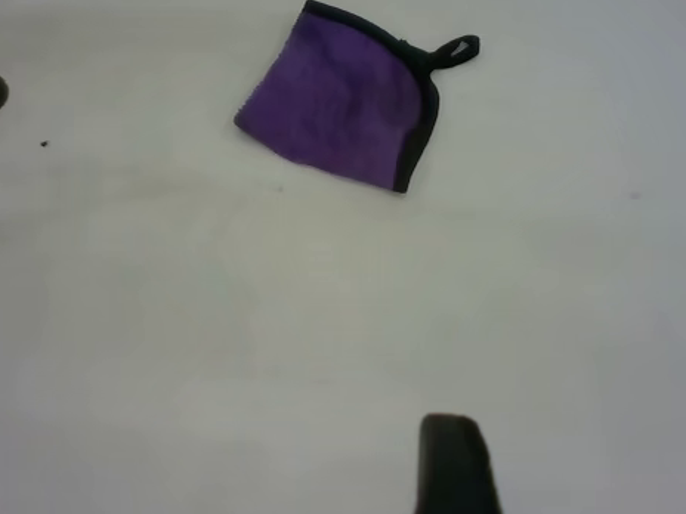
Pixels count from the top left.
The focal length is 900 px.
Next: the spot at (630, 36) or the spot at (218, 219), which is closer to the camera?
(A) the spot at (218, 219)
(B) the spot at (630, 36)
(A) the spot at (218, 219)
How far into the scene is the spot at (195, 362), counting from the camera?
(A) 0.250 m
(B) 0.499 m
(B) 0.499 m
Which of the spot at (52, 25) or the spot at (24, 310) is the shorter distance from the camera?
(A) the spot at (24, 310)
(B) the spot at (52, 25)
(A) the spot at (24, 310)
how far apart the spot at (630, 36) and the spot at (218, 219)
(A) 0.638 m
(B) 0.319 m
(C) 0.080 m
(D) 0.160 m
(B) 0.319 m
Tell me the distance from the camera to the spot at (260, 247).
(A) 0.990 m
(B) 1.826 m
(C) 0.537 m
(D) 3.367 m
(C) 0.537 m
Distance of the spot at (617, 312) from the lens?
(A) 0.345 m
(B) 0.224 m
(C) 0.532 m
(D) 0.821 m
(C) 0.532 m
